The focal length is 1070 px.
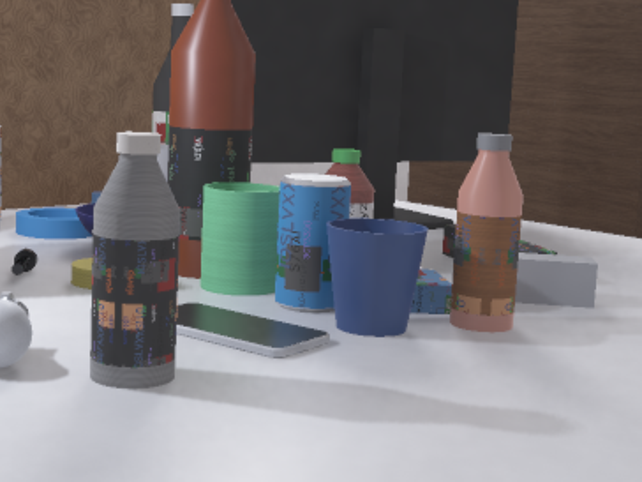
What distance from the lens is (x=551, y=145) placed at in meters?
2.49

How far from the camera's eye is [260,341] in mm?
844

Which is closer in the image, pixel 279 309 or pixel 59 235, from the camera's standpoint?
pixel 279 309

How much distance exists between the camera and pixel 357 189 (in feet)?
3.74

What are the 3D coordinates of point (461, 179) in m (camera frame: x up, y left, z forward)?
(0.154, -0.349, 2.672)

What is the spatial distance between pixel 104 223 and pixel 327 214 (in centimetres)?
29.1

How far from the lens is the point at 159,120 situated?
4.909 ft

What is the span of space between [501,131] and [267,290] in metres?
0.75

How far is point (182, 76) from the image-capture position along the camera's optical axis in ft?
3.57

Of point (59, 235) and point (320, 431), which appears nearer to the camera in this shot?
point (320, 431)

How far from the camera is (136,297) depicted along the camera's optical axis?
724 millimetres

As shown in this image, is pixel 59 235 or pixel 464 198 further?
pixel 59 235

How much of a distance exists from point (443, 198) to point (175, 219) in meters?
2.02

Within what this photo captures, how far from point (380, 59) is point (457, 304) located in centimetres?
63.2

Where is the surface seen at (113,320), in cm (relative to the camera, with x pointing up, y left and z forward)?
(-5.4, 14.1, 72.7)

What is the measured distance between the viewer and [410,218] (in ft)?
5.16

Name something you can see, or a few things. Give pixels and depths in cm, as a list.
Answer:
- bottle (487, 241): 93.5 cm
- block (556, 279): 106.9 cm
- cup (374, 274): 89.4 cm

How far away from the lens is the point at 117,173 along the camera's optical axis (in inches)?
28.63
